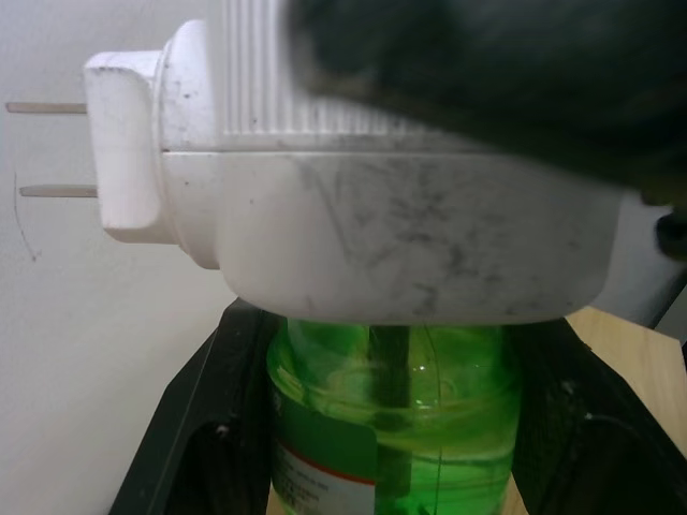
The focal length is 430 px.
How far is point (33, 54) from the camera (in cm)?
25.1
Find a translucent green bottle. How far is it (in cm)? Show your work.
Position in the image: (359, 439)
Edge pixels: (273, 417), (517, 417)
Size in the image = 517 - 273 = 244 px
Real size ~ 3.8 cm
Depth = focal length * real size / size in the image = 430 * 3.8 / 244 = 6.7 cm
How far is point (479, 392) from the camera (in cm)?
6.4
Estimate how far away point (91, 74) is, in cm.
6.2
